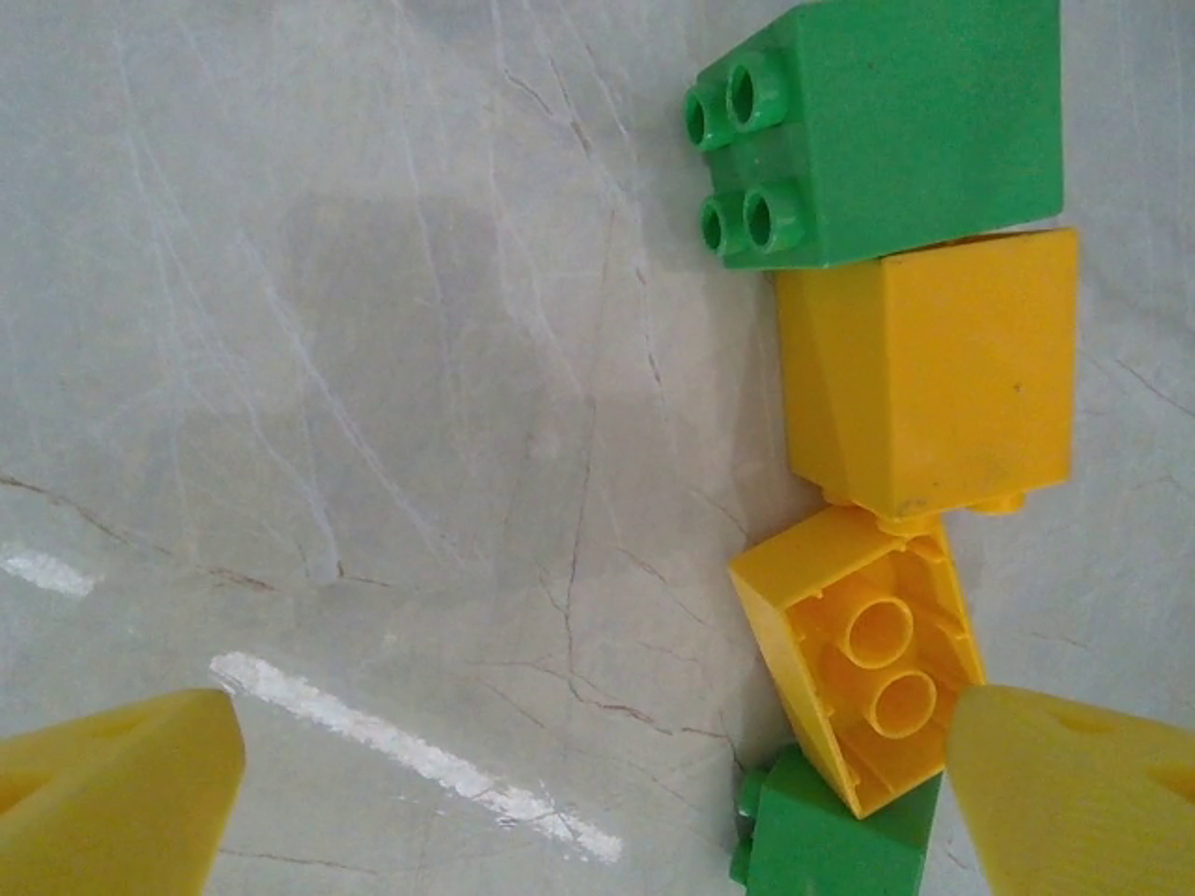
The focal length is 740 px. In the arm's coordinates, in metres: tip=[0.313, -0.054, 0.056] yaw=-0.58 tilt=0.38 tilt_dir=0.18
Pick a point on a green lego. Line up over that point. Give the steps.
Green lego: at (869, 129)
Spot straight below the gripper: (529, 609)
Gap right in the image: about 0.039 m
Gap up in the image: about 0.074 m
Image right, in the arm's axes = (cos(yaw), sin(yaw)) = (cos(-0.58), sin(-0.58)) = (0.836, -0.548)
Image up, in the arm's axes = (-sin(yaw), cos(yaw)) = (0.548, 0.836)
Move = gap right * image right + gap up * image up = 0.039 * (0.836, -0.548) + 0.074 * (0.548, 0.836) = (0.073, 0.040) m
Goal = tip + move = (0.313, -0.054) + (0.073, 0.040) = (0.386, -0.014) m
Distance to move = sqrt(0.073^2 + 0.040^2) = 0.083 m
Lined up already (within 0.02 m)? 0.083 >= 0.02, so no
